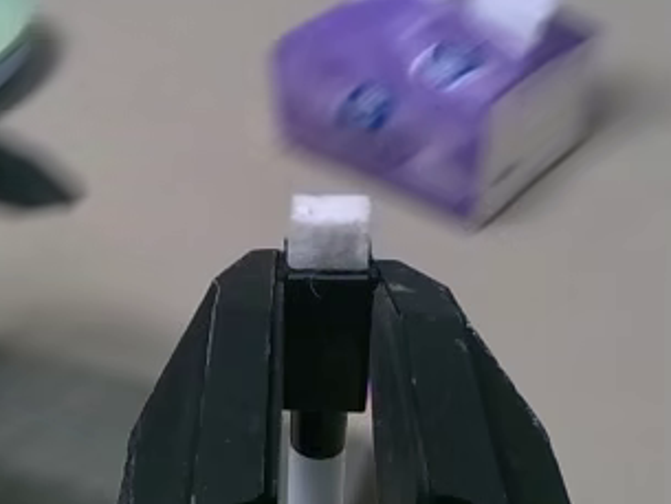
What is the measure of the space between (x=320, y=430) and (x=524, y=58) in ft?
1.001

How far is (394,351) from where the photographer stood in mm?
107

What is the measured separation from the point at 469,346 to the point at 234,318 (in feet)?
0.096

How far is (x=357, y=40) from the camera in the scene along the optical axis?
0.408 m

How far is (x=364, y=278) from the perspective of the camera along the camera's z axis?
0.127m

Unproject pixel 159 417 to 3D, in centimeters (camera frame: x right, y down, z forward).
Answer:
(-1.9, 1.8, 9.5)

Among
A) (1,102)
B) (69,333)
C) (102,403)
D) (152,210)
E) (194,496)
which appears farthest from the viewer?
(1,102)

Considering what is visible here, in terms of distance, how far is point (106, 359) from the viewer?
34.9 centimetres

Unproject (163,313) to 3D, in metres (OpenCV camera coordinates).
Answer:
(-0.075, 0.027, 0.373)

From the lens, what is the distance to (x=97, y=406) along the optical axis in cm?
30.0

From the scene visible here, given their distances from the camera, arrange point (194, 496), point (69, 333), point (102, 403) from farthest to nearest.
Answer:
point (69, 333) → point (102, 403) → point (194, 496)

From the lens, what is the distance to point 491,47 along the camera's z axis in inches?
15.70

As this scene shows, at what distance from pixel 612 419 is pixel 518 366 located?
0.039 metres

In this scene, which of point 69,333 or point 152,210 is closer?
point 69,333

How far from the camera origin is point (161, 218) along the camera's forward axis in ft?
1.398

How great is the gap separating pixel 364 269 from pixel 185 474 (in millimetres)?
51

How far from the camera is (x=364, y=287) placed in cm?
12.7

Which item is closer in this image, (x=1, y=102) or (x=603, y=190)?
(x=603, y=190)

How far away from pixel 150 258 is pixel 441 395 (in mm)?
320

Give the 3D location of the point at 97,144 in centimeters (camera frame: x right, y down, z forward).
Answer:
(-13.6, -6.1, 48.5)

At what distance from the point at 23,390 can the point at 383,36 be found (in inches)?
8.80

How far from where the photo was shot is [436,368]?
103mm

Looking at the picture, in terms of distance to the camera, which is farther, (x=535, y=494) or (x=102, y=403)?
(x=102, y=403)
